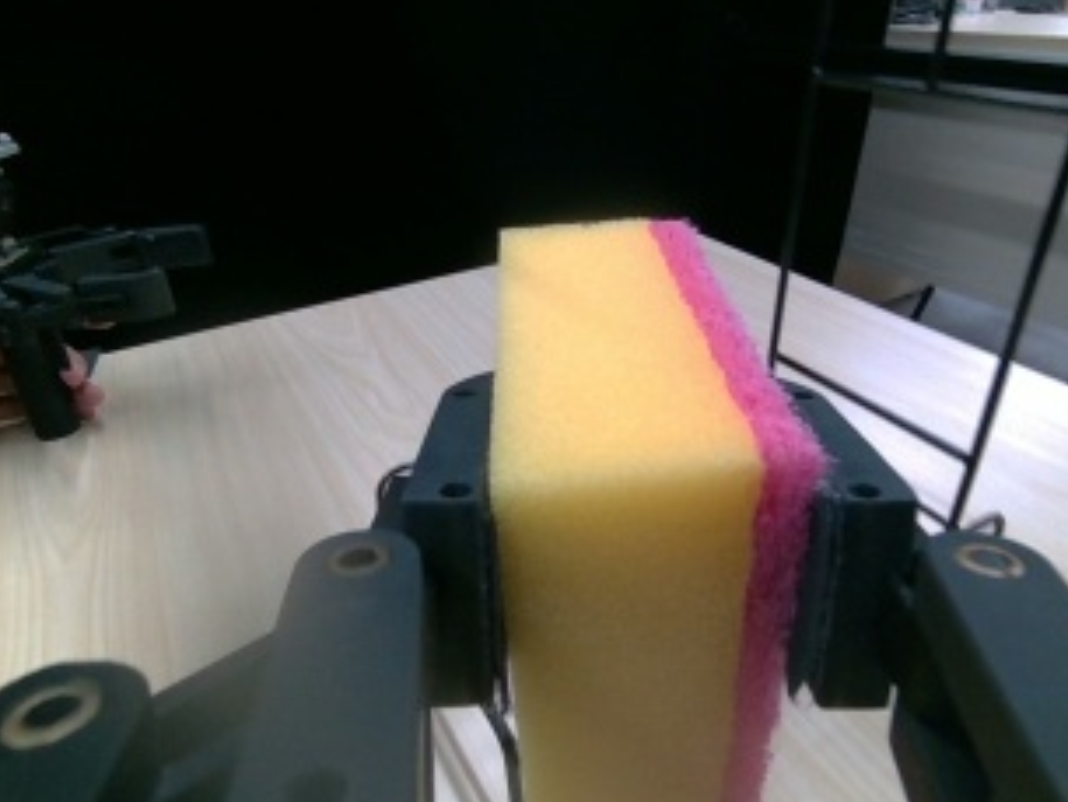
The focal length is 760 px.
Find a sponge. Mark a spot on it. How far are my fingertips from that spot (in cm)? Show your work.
Where the fingertips would meet: pixel (619, 432), depth ≈ 11.2 cm
Sponge: pixel (656, 453), depth ≈ 7.4 cm
Forward = object depth − fingertip depth = 7.4 − 11.2 = -3.8 cm
Right of the fingertips ≈ 0.1 cm
Down from the fingertips ≈ 0.0 cm
Total distance = √(forward² + right² + down²) = √((-3.8)² + 0.1² + 0.0²) = 3.8 cm
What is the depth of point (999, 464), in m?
0.382
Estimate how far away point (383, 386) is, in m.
0.479
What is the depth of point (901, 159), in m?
1.432
